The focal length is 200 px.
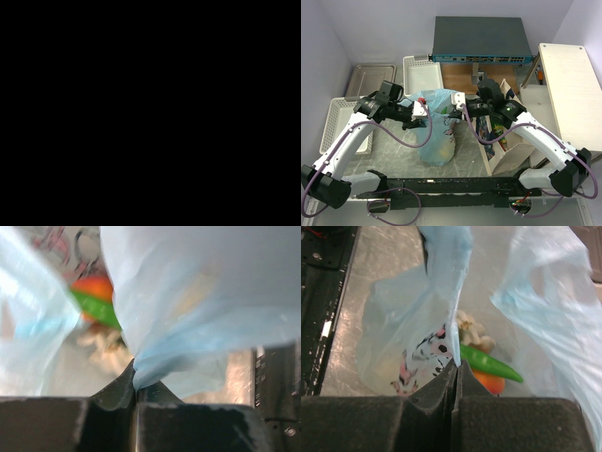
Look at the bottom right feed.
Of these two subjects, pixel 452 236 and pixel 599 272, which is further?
pixel 599 272

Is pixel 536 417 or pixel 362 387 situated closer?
pixel 536 417

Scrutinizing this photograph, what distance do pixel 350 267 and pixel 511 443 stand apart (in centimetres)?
47.1

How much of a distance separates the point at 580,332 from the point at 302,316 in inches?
16.88

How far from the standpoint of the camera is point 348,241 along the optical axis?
16.86 inches

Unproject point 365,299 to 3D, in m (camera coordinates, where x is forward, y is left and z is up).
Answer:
(0.410, 0.166, 0.078)

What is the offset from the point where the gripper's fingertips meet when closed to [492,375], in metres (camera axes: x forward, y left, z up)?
(0.190, -0.063, -0.043)

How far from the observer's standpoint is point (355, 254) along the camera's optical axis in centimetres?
42.9

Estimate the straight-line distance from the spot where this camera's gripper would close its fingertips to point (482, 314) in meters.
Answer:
0.28

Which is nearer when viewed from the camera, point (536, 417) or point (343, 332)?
point (536, 417)

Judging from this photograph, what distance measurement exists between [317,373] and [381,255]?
10.28 inches

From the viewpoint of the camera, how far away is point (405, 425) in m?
0.04

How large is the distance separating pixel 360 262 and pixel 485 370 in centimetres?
33.2

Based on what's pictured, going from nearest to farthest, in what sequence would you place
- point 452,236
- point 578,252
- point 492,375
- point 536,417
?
1. point 536,417
2. point 452,236
3. point 578,252
4. point 492,375

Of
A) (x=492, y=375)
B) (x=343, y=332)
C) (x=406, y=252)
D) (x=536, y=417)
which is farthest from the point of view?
(x=406, y=252)

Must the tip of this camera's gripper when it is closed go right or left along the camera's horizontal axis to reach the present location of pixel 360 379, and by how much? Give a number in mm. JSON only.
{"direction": "left", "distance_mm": 165}

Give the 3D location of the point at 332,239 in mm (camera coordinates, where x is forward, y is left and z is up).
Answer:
(419, 235, 199)

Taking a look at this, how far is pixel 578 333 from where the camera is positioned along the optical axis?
167 mm

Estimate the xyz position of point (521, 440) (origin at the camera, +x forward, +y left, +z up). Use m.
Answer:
(0.029, -0.010, -0.015)

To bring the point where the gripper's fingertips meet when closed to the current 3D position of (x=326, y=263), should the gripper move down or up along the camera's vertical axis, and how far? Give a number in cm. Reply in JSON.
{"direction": "up", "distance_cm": 16.1}

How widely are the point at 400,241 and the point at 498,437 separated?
0.50 meters

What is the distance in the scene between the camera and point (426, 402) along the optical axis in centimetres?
7.4

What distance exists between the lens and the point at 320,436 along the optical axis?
0.102ft

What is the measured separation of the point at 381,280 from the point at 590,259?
1.965ft

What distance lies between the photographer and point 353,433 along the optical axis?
31 millimetres

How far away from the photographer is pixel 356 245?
0.43 m

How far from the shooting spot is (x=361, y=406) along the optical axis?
0.03m
